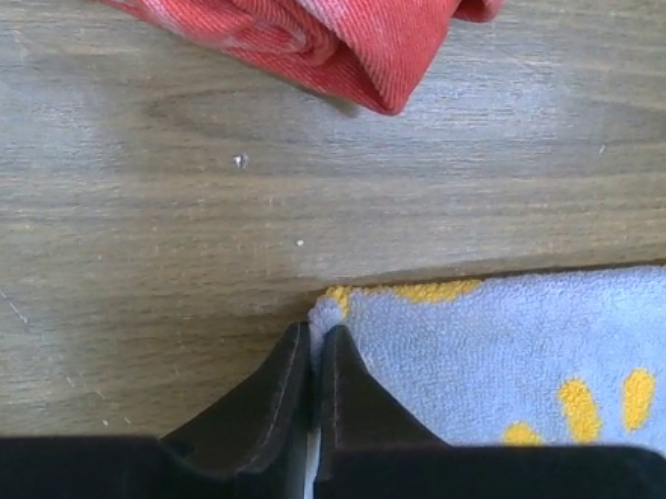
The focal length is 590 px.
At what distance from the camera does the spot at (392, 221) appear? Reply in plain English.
About 153 millimetres.
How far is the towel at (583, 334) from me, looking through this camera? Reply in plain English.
Approximately 168 millimetres.
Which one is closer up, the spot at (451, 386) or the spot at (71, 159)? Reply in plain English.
Pretty sure it's the spot at (71, 159).
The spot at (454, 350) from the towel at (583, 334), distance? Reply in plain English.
40 millimetres
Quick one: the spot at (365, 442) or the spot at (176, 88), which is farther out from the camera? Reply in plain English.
the spot at (176, 88)
